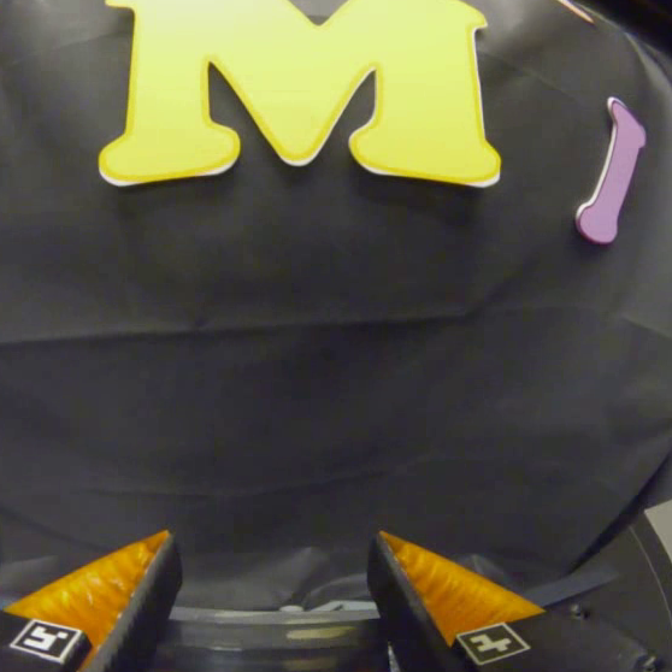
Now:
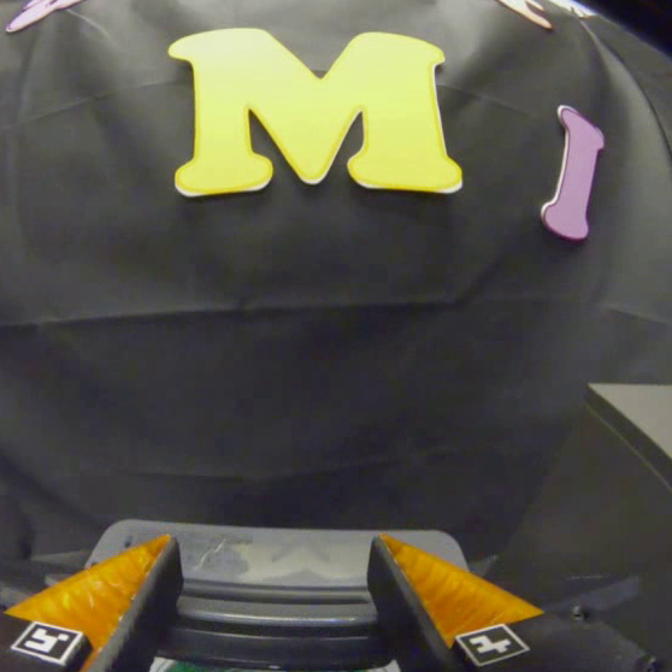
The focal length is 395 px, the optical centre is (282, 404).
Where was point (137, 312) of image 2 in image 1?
[69, 333]
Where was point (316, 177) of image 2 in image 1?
[303, 157]
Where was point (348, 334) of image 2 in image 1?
[333, 354]
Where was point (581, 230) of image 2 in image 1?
[610, 234]
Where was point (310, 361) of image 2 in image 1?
[284, 385]
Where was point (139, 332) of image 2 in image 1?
[74, 357]
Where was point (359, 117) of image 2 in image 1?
[371, 78]
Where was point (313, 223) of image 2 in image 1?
[295, 219]
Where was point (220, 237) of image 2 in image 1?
[168, 238]
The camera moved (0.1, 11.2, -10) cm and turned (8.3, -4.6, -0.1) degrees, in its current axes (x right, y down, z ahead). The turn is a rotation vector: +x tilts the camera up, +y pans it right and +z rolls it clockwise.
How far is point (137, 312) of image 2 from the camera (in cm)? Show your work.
Same point in image 1: (69, 333)
Lens distortion: too large to triangulate
Depth ≈ 49.8 cm
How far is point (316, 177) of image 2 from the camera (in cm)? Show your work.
Same point in image 1: (303, 157)
Lens distortion: too large to triangulate
Depth ≈ 39.4 cm
